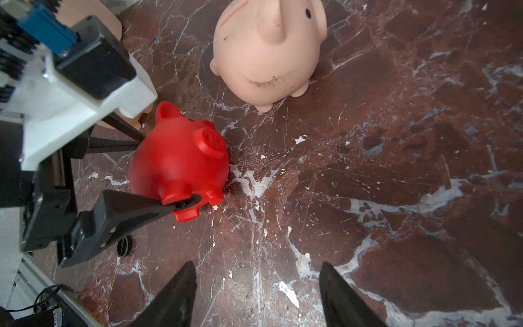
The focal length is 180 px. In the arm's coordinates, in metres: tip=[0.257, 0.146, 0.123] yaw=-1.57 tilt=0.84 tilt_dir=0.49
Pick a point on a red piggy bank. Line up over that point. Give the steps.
Red piggy bank: at (178, 168)
Where the gripper would land: (308, 242)
Offset right in the image ≈ -0.099 m
Offset up in the image ≈ 0.066 m
Image right, in the arm's axes = (cos(yaw), sin(yaw)) = (cos(-1.57), sin(-1.57)) = (0.001, -1.000)
Image up, in the arm's axes = (-sin(yaw), cos(yaw)) = (1.000, 0.001)
Move = offset right × image right + offset up × image up = -0.099 × (0.001, -1.000) + 0.066 × (1.000, 0.001) = (0.066, 0.099) m
Target = tip + move = (0.257, 0.146) + (0.066, 0.099) = (0.323, 0.245) m
Distance to move = √(0.066² + 0.099²) = 0.119 m
Lined up to begin with (within 0.02 m)? 0.119 ≥ 0.02, so no
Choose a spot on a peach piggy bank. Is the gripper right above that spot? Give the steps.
Peach piggy bank: at (269, 34)
Where the gripper would land: (308, 242)
Offset right in the image ≈ 0.002 m
Offset up in the image ≈ 0.160 m
Image right, in the arm's axes = (cos(yaw), sin(yaw)) = (cos(-1.57), sin(-1.57)) = (0.001, -1.000)
Image up, in the arm's axes = (-sin(yaw), cos(yaw)) = (1.000, 0.001)
Move = offset right × image right + offset up × image up = 0.002 × (0.001, -1.000) + 0.160 × (1.000, 0.001) = (0.160, -0.002) m
Target = tip + move = (0.257, 0.146) + (0.160, -0.002) = (0.417, 0.144) m
Distance to move = √(0.160² + (-0.002)²) = 0.160 m
Lined up (within 0.02 m)? 0.160 ≥ 0.02, so no
